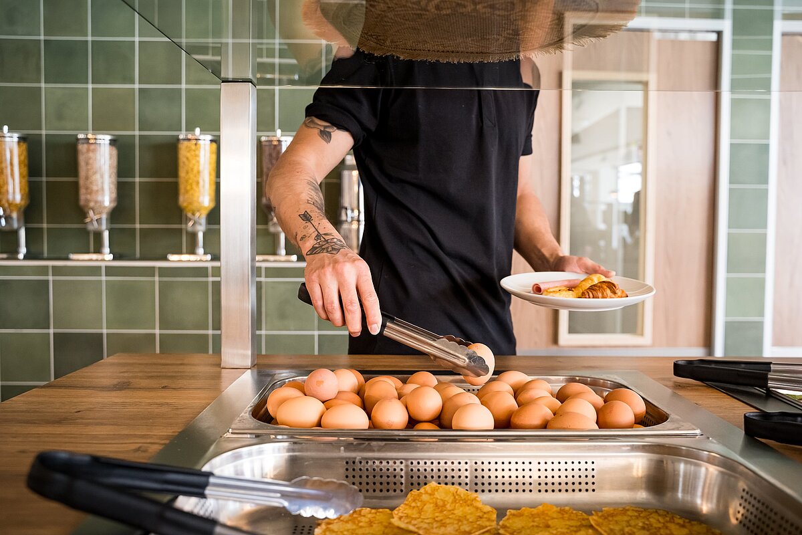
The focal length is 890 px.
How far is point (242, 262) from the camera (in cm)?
128.3
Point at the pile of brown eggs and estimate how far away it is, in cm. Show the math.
Pixel: (446, 403)
Edges: (267, 400), (642, 406)
Apparent span = √((642 - 267)² + (406 - 400)²) = 375 px
Real span ≈ 44.2 cm
Distance from the camera = focal length × real span / apparent span = 890 × 44.2 / 375 = 104.9 cm
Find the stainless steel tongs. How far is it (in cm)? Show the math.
Pixel: (426, 343)
Edges: (298, 289), (489, 369)
Apparent span = √((489 - 298)² + (369 - 289)²) = 207 px
Real span ≈ 25.7 cm
Distance from the camera = focal length × real span / apparent span = 890 × 25.7 / 207 = 110.5 cm
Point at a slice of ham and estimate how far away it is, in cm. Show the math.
Pixel: (554, 283)
Edges: (532, 288), (581, 281)
Apparent span = √((581 - 532)² + (288 - 281)²) = 49 px
Real span ≈ 7.9 cm
Distance from the camera = focal length × real span / apparent span = 890 × 7.9 / 49 = 143.5 cm
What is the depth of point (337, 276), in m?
1.108
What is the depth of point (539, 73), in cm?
110.4
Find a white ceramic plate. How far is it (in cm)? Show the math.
Pixel: (570, 303)
Edges: (501, 285), (652, 295)
Apparent span = √((652 - 501)² + (295 - 285)²) = 151 px
Real span ≈ 22.2 cm
Distance from the camera = focal length × real span / apparent span = 890 × 22.2 / 151 = 130.8 cm
